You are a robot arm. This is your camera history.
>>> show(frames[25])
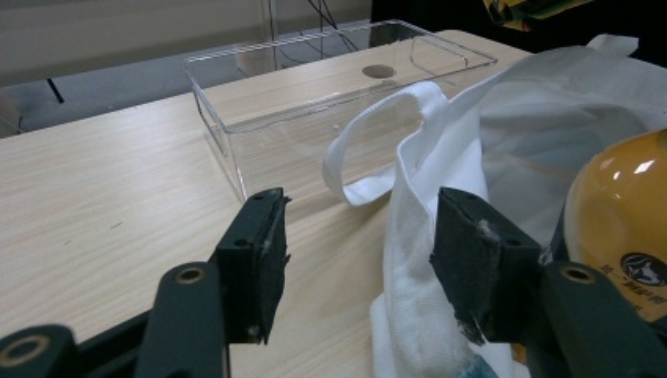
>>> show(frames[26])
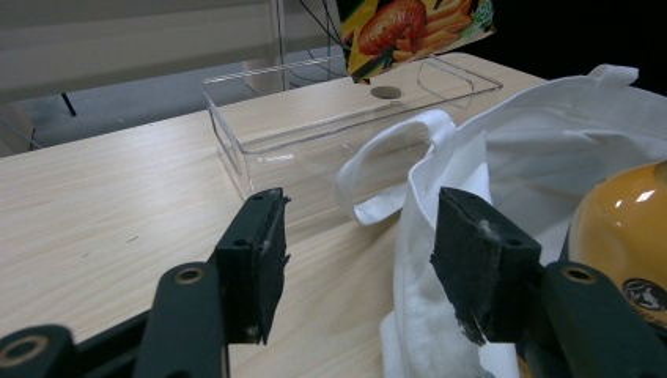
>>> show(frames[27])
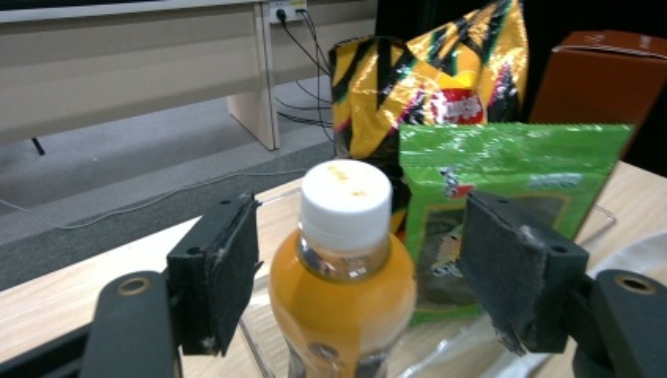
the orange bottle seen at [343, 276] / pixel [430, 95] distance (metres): 0.126
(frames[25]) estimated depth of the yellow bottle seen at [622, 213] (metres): 0.102
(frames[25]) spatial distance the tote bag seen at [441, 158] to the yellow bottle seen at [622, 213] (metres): 0.085
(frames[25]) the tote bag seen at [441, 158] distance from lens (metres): 0.178
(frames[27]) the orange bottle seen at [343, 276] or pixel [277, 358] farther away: pixel [277, 358]
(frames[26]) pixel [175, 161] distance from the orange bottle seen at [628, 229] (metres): 0.363
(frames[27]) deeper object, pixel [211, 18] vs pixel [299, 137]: pixel [299, 137]
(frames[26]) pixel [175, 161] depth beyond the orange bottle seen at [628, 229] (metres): 0.248
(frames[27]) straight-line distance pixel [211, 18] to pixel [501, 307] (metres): 1.409
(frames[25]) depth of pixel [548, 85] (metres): 0.248
